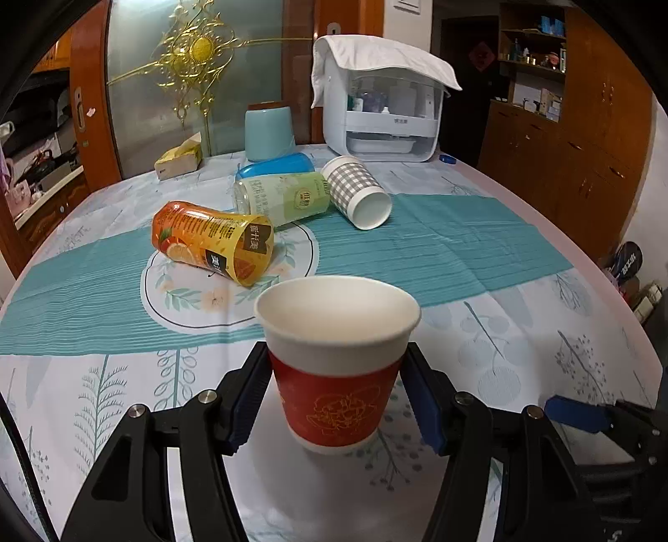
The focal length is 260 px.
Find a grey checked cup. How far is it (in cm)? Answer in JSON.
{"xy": [357, 192], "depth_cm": 27.1}
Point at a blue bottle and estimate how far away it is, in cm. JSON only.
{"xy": [276, 167], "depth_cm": 32.2}
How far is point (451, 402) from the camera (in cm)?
7.3
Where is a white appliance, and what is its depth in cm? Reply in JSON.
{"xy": [382, 113], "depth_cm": 44.3}
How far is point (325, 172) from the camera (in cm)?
30.9
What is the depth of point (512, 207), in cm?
41.7
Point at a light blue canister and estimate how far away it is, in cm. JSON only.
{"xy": [268, 131], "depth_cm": 46.1}
